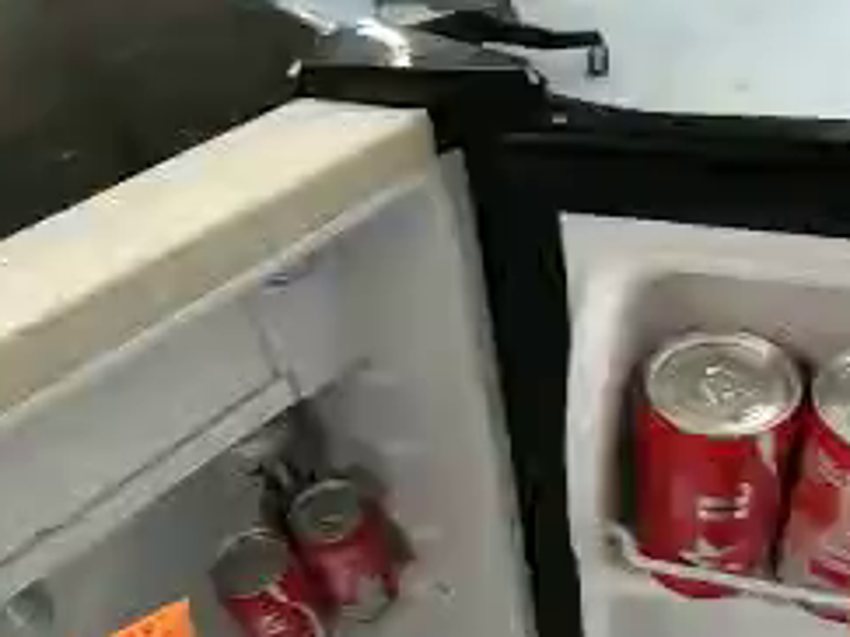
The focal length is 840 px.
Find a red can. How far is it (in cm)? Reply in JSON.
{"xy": [718, 397], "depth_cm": 28.9}
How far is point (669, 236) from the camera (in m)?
0.290
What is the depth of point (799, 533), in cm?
31.2
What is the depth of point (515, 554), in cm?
50.7
